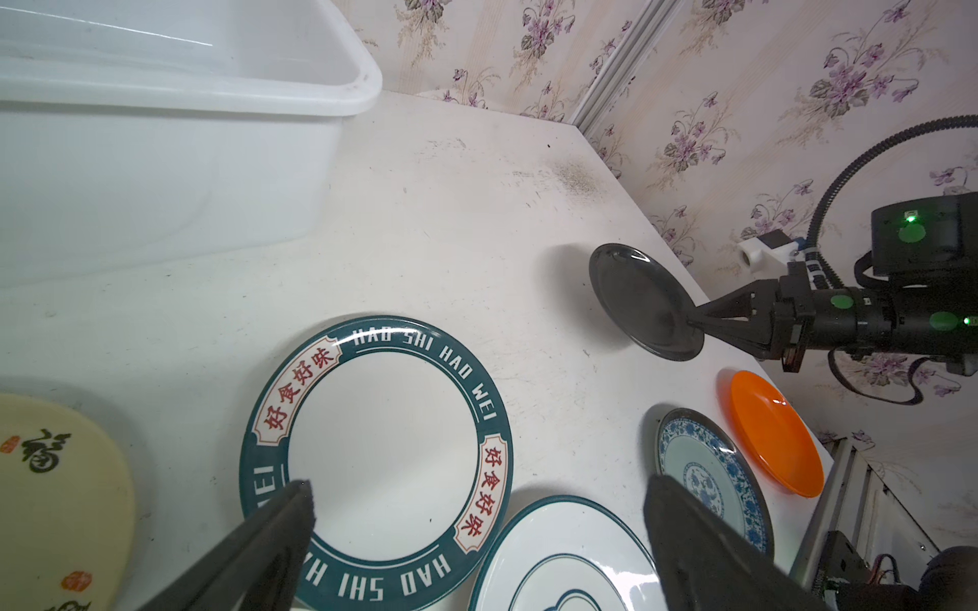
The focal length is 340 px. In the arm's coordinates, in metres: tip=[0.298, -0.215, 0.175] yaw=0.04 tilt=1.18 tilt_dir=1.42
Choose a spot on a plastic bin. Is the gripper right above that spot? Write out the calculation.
Plastic bin: pixel (174, 109)
Going straight down, the gripper lands at: (376, 548)
Error right in the picture ≈ -0.141 m
Error up in the picture ≈ 0.143 m
Picture right, in the arm's axes = (cos(yaw), sin(yaw)) = (cos(0.04), sin(0.04)) = (0.999, 0.040)
Picture up, in the arm's axes = (-sin(yaw), cos(yaw)) = (-0.040, 0.999)
Move = error right * picture right + error up * picture up = -0.141 * (0.999, 0.040) + 0.143 * (-0.040, 0.999) = (-0.147, 0.137) m
Target = tip + move = (0.298, -0.215) + (-0.147, 0.137) = (0.151, -0.078) m
Length of the move = sqrt((-0.147)^2 + 0.137^2) = 0.201 m
Lined up (within 0.02 m)? 0.201 >= 0.02, so no
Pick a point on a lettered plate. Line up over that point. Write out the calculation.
Lettered plate: pixel (378, 418)
Going straight down, the gripper lands at: (376, 548)
Error right in the picture ≈ -0.011 m
Error up in the picture ≈ 0.073 m
Picture right, in the arm's axes = (cos(yaw), sin(yaw)) = (cos(0.04), sin(0.04)) = (0.999, 0.040)
Picture up, in the arm's axes = (-sin(yaw), cos(yaw)) = (-0.040, 0.999)
Move = error right * picture right + error up * picture up = -0.011 * (0.999, 0.040) + 0.073 * (-0.040, 0.999) = (-0.014, 0.072) m
Target = tip + move = (0.298, -0.215) + (-0.014, 0.072) = (0.284, -0.143) m
Length of the move = sqrt((-0.014)^2 + 0.072^2) = 0.073 m
Already lined up (within 0.02 m)? 0.073 >= 0.02, so no
